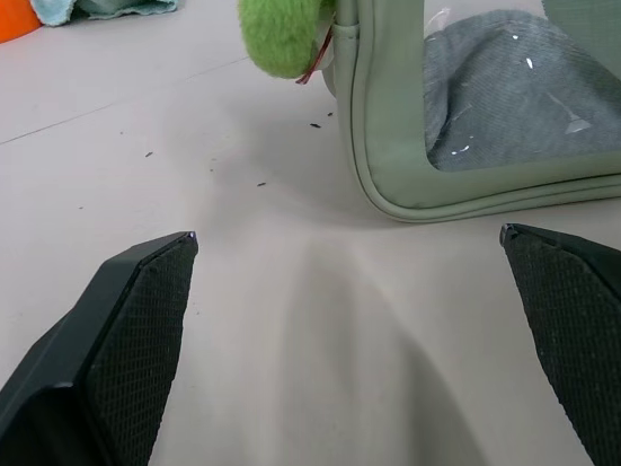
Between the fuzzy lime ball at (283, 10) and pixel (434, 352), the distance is 102 mm.
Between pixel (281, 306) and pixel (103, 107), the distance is 203 mm.
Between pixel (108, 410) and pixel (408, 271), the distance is 111 mm.
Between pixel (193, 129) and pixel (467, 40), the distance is 145 mm.
